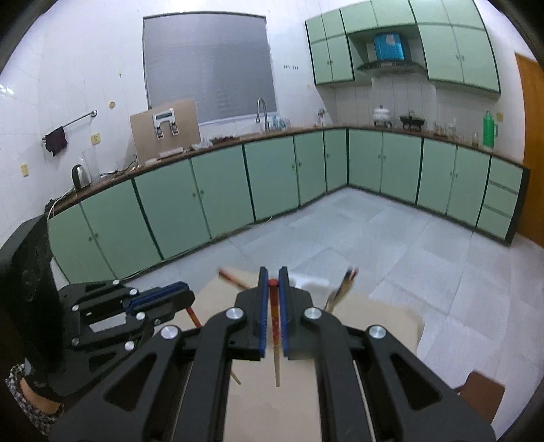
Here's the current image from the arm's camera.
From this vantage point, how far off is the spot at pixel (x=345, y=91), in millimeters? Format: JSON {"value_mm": 2407}
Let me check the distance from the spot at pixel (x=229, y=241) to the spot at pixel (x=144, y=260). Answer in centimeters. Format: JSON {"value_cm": 73.3}
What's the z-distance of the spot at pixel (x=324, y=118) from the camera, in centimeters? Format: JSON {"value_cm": 259.3}
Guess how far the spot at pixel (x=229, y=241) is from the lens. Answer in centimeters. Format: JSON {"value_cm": 172.7}
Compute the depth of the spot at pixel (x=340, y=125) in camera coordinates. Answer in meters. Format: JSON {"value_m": 2.165}
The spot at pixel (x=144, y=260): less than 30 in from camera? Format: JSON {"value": false}
